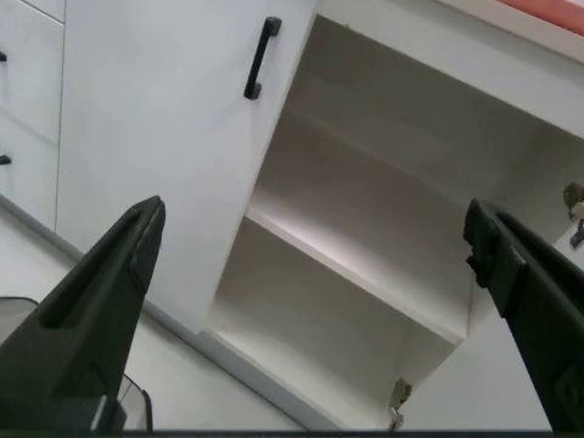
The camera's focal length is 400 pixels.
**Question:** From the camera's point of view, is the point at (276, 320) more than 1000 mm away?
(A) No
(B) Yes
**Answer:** (A)

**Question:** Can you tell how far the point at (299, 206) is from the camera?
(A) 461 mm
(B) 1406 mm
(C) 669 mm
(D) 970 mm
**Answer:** (C)

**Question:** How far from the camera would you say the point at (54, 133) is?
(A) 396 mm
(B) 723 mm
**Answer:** (B)

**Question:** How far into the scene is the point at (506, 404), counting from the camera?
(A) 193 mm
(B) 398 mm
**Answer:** (B)

